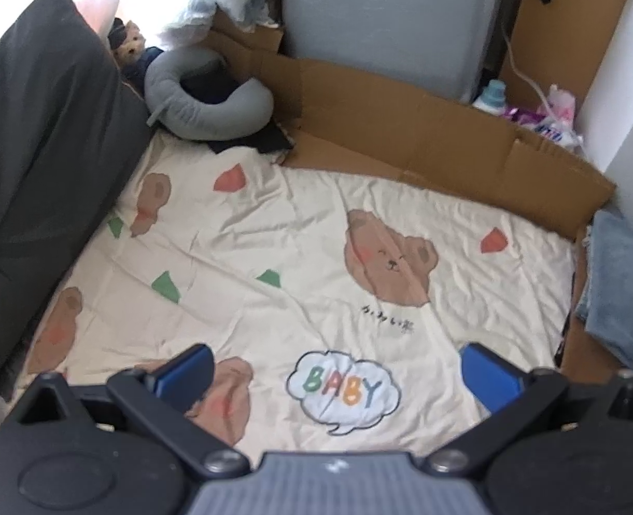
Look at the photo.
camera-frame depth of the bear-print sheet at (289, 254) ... 67.8cm
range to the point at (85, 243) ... 66.2cm
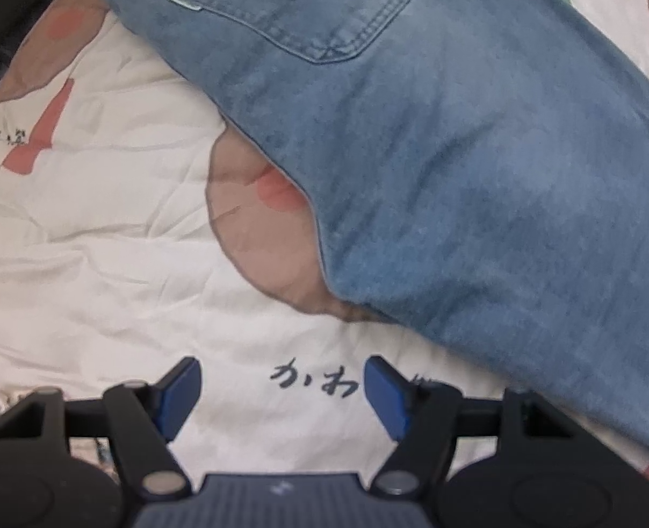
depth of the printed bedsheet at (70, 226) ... 22.1cm
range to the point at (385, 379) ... 11.6cm
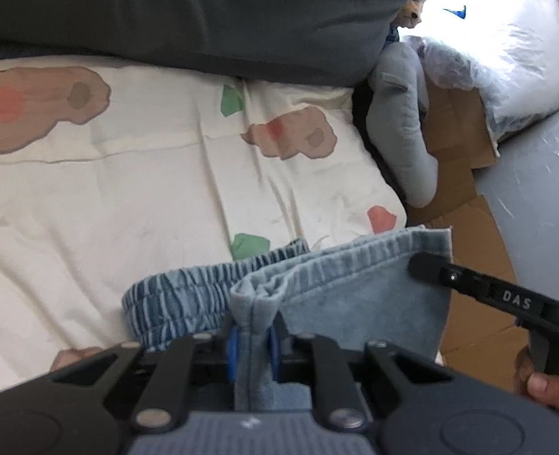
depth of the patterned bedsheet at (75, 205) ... 19.5cm
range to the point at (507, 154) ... 58.8cm
